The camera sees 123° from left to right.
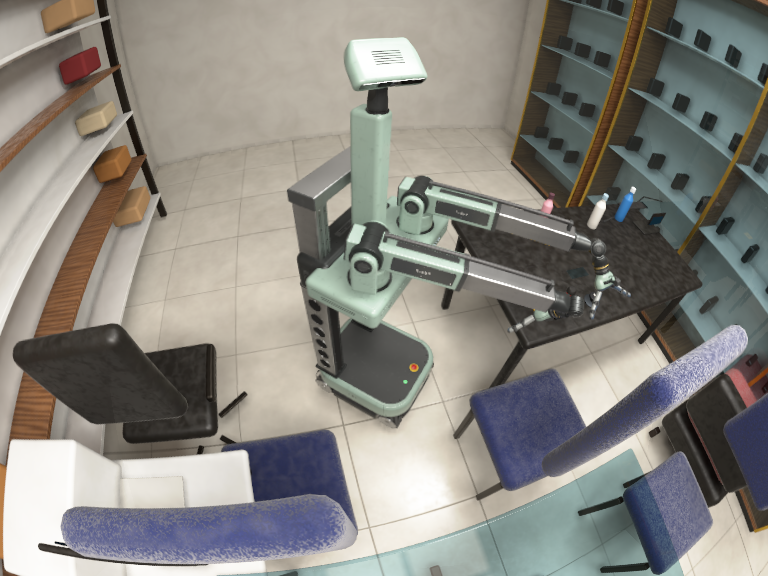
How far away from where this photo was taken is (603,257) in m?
1.10

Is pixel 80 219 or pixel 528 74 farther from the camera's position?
pixel 528 74

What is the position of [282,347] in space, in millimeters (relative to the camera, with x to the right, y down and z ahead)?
(-655, 384, 2223)

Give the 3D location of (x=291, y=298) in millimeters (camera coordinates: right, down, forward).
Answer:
(-660, 75, 2493)

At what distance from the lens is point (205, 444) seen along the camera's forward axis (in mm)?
1749

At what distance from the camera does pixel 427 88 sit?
4068 millimetres

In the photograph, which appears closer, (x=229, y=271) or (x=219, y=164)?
(x=229, y=271)

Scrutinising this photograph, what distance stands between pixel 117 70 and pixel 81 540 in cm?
307.8

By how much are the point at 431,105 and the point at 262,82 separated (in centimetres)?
217.3

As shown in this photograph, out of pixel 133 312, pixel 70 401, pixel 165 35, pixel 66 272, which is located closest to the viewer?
pixel 70 401

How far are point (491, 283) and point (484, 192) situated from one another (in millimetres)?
2765

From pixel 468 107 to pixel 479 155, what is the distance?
0.91 metres

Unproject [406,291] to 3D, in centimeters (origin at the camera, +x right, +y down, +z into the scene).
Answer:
(16.3, 2.5, 258.2)

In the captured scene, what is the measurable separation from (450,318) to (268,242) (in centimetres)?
160.7

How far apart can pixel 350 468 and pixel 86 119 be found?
114.58 inches

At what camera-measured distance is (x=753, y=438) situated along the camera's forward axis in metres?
0.81

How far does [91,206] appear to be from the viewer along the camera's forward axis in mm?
1999

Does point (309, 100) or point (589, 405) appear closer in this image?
point (589, 405)

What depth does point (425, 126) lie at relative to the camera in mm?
4495

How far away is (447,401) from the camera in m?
2.03

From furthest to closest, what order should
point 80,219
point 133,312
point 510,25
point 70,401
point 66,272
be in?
point 510,25 > point 133,312 > point 80,219 > point 66,272 > point 70,401

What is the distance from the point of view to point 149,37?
8.545 ft

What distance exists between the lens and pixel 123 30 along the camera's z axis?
2.41 metres
